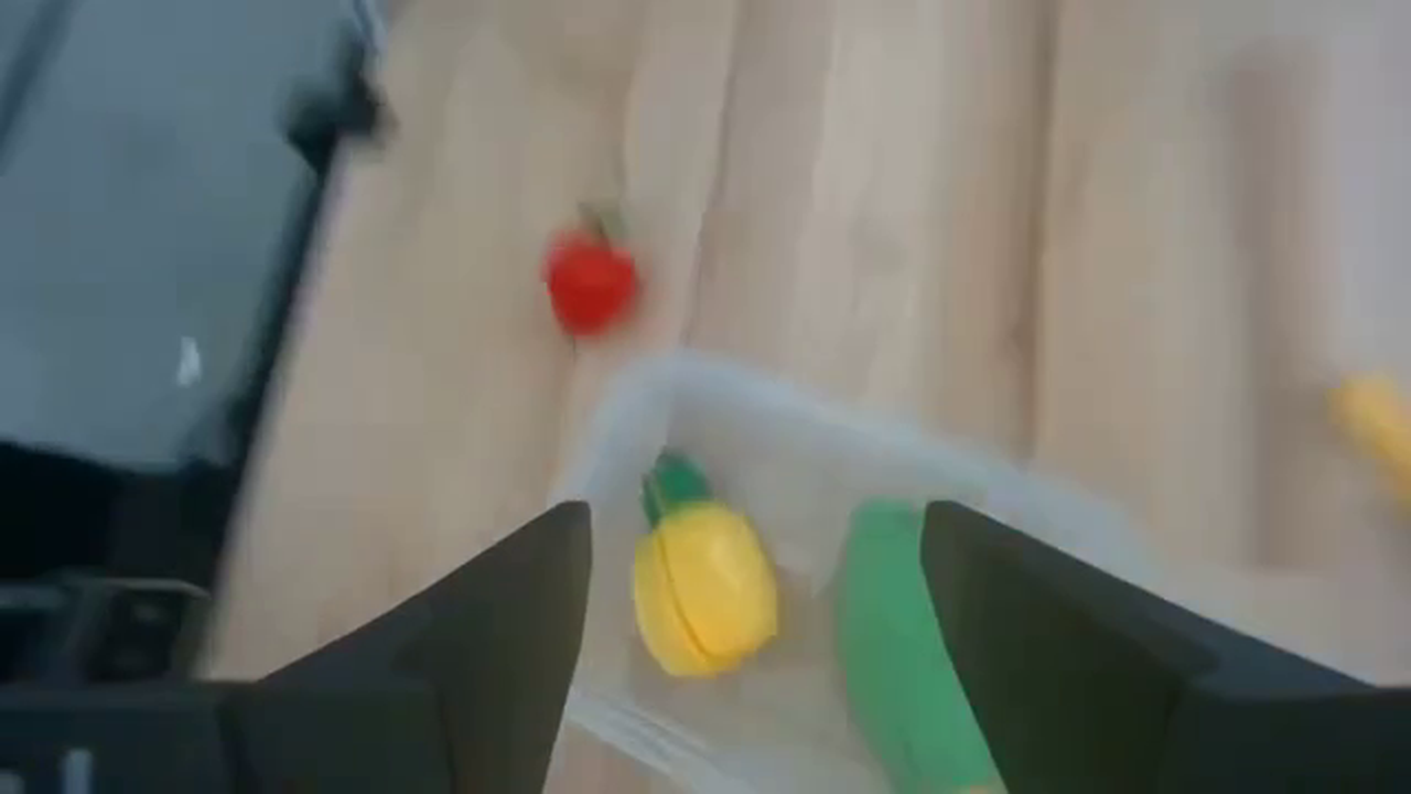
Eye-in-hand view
To grasp the toy pineapple near [704, 594], what opening width is needed? Use a full sentence.
Answer:
The true width of the toy pineapple near [704, 594] is 0.048 m.
Tell me how long the toy pineapple near [704, 594] is, end to end. Use a full sentence.
Answer:
The longest visible dimension of the toy pineapple near [704, 594] is 0.070 m.
